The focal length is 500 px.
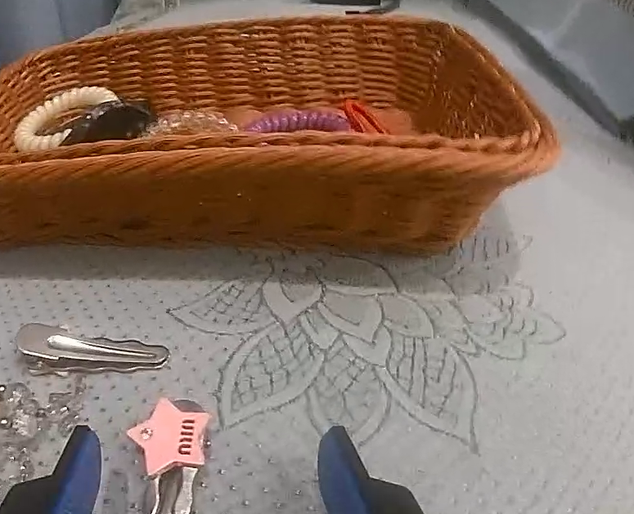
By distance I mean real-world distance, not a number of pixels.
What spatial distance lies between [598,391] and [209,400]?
0.14 metres

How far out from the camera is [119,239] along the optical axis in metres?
0.21

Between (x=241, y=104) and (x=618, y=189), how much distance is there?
256mm

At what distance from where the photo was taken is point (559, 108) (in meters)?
0.42

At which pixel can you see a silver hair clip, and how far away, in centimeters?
(93,350), 15.8 centimeters

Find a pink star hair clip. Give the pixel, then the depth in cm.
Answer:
(170, 445), 12.5 cm

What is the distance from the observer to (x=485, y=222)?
237 millimetres

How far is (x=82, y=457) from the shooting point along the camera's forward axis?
9.4 centimetres

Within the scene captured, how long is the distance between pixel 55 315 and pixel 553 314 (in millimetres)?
201

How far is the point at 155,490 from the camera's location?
0.12m

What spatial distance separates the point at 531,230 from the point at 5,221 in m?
0.25

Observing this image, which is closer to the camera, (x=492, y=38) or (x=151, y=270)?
(x=151, y=270)

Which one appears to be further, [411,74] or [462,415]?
[411,74]

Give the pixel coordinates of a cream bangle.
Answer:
(51, 113)

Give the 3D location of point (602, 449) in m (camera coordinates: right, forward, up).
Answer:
(0.098, 0.139, -0.058)

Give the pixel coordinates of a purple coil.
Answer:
[281, 120]

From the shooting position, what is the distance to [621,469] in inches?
5.26

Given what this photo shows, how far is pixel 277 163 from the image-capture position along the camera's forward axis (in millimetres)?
153

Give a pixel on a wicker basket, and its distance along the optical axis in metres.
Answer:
(215, 195), 0.179 metres

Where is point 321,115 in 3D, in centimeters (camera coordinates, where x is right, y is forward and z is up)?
(0.4, 24.7, 7.1)

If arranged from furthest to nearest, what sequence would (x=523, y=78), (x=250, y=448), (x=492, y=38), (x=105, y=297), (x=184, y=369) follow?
(x=492, y=38) → (x=523, y=78) → (x=105, y=297) → (x=184, y=369) → (x=250, y=448)

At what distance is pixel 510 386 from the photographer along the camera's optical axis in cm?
15.9
